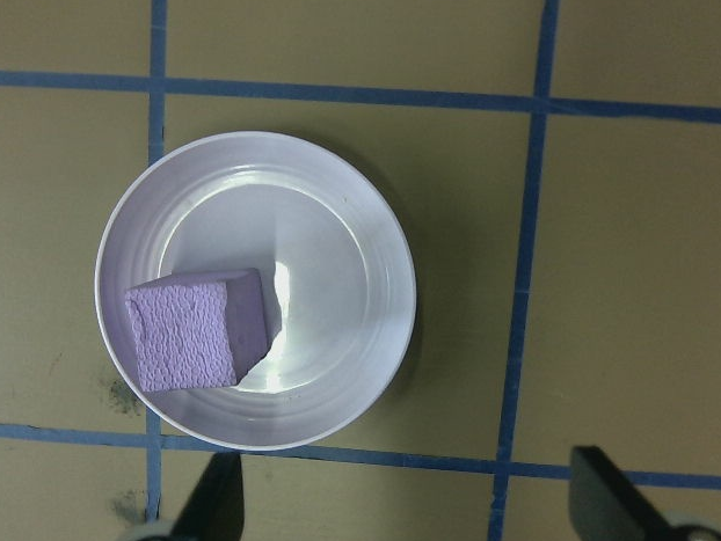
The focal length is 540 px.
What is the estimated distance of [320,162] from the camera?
1.050ft

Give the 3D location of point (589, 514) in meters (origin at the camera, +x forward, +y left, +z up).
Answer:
(0.132, -0.057, -0.060)

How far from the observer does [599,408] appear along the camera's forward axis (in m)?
0.353

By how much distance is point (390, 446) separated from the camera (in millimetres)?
364

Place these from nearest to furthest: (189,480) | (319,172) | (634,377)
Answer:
(319,172) → (634,377) → (189,480)

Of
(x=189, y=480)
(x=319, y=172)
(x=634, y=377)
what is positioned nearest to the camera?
(x=319, y=172)

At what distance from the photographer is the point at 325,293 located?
1.144 feet

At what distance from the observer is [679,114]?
325 mm

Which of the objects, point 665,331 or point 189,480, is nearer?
point 665,331

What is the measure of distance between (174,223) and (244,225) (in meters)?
0.044

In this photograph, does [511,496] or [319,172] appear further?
[511,496]

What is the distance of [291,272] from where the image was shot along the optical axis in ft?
1.141

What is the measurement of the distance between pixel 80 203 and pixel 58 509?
0.219 metres

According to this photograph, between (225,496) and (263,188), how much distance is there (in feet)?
0.781

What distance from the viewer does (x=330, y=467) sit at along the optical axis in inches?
14.50

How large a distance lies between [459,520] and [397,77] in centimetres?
29.8

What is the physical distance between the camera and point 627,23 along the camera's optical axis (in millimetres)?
319

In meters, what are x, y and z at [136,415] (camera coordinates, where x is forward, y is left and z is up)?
(0.370, 0.154, -0.100)

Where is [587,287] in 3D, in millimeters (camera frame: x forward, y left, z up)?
(343, -145, -11)

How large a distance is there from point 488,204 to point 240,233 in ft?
0.523

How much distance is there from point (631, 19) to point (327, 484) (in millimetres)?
356

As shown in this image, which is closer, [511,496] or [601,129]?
[601,129]

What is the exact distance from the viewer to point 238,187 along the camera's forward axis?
33.9 centimetres
